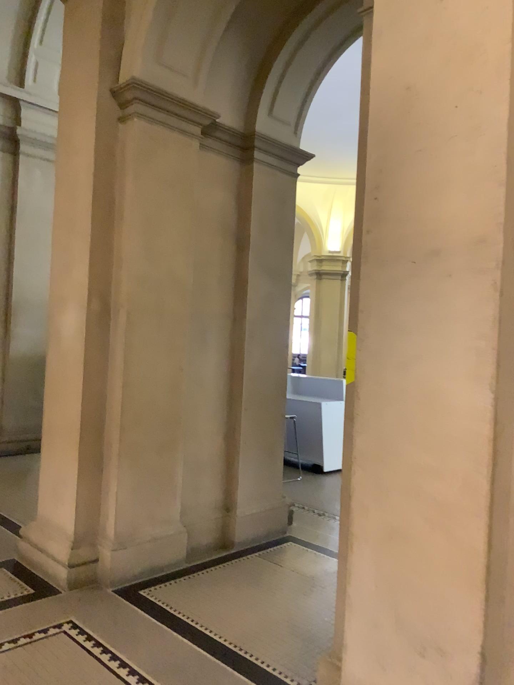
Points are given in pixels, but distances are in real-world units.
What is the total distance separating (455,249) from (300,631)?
230cm

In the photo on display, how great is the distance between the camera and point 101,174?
12.3 ft

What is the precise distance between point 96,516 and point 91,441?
492mm

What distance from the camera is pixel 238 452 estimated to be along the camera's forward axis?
454cm

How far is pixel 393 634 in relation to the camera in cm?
202

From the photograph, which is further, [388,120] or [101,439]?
[101,439]

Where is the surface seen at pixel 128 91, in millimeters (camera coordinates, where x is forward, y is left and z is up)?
(3684, 823, 1576)

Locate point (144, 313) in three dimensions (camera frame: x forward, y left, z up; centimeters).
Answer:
(377, 74, 15)

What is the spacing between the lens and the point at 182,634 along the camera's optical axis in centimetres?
306

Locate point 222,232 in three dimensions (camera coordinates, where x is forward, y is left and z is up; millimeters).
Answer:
(4406, 261, 790)

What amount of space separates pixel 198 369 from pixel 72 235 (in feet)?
4.24

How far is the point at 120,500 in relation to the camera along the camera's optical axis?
147 inches

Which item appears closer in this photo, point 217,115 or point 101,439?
point 101,439

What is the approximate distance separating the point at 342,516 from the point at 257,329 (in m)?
2.45

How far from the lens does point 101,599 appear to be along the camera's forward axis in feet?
11.2

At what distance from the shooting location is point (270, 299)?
4.61 m

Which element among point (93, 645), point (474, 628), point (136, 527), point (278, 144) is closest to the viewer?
point (474, 628)

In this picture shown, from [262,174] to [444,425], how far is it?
3118 millimetres

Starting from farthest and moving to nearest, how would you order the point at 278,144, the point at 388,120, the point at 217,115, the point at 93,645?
the point at 278,144
the point at 217,115
the point at 93,645
the point at 388,120

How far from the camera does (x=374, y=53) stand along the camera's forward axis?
2.23 meters

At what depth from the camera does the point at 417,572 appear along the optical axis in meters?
1.97

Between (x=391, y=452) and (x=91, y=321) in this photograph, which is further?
(x=91, y=321)

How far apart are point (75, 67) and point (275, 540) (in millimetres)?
3801
